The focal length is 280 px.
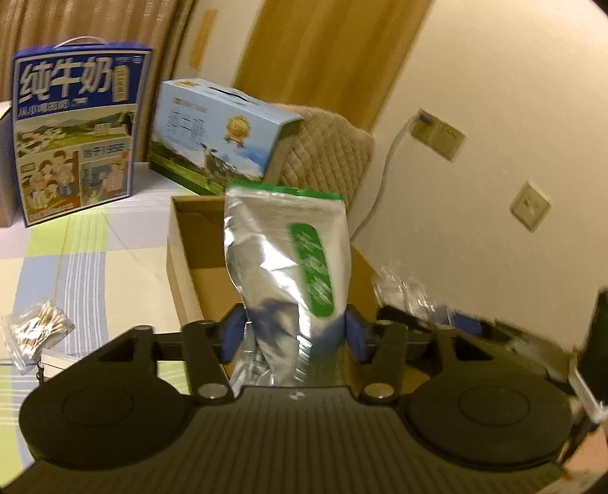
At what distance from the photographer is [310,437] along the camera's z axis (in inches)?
1.78

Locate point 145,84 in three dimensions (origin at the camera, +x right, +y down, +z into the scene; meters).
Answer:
(-0.238, -0.246, 0.350)

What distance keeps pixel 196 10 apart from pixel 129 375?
54.00 inches

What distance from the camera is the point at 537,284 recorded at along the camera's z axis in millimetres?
506

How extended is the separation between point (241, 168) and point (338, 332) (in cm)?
43.0

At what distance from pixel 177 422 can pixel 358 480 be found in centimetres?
3.7

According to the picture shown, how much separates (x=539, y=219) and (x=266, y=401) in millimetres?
747

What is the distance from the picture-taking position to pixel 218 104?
45.0cm

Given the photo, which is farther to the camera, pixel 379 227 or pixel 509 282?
pixel 379 227

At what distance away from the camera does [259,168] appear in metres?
0.485

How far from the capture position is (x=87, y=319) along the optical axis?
273 mm

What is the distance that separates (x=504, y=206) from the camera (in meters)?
0.574

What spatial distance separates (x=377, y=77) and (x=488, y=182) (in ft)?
1.481

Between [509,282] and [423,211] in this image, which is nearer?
[509,282]

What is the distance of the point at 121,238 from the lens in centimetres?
39.3

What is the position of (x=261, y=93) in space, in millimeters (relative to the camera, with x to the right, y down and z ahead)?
(-84, -354, 613)

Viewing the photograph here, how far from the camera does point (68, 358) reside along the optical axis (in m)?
0.224

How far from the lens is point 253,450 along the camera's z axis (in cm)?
4.1

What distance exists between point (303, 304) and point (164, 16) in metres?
1.365

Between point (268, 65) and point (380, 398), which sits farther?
point (268, 65)

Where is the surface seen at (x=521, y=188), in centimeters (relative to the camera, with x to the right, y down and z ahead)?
(55.7, -12.8, 52.9)

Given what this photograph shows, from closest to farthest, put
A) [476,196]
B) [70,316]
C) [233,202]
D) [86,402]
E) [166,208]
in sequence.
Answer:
[86,402], [233,202], [70,316], [166,208], [476,196]

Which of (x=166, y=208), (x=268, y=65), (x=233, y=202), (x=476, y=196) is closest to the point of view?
(x=233, y=202)
